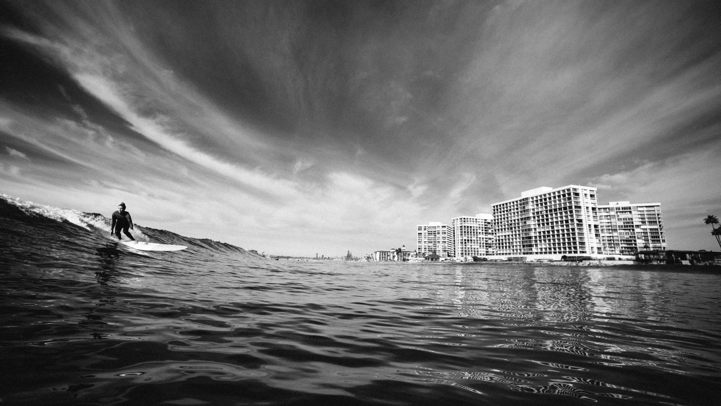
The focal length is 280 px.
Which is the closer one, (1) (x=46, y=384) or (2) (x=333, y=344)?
(1) (x=46, y=384)

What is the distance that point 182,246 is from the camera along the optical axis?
23875mm

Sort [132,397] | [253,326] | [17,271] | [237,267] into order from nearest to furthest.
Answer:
[132,397]
[253,326]
[17,271]
[237,267]

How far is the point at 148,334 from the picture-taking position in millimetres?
3926

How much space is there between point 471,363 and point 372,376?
4.97ft

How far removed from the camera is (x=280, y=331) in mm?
4809

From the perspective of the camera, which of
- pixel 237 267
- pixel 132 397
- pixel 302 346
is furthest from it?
pixel 237 267

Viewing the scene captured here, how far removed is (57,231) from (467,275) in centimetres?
3354

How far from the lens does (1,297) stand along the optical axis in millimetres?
4859

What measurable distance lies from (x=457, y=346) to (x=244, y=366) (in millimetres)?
3277

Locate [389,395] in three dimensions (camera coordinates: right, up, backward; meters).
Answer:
(0.29, -1.88, -2.70)

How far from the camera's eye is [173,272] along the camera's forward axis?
37.3ft

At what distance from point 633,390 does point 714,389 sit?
3.69 feet

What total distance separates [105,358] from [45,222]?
20.9 meters

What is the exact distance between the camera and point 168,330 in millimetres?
4234

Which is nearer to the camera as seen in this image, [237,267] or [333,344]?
[333,344]

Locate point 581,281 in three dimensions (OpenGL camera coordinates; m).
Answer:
(19.36, -6.89, -24.16)

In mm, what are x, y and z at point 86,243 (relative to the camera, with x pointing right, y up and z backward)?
(-13813, -2048, -13867)

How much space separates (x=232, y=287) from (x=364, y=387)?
8.07 metres

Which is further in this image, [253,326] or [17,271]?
[17,271]

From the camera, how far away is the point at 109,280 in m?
7.64

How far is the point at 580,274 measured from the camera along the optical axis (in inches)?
1565

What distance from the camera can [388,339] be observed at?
4.80m
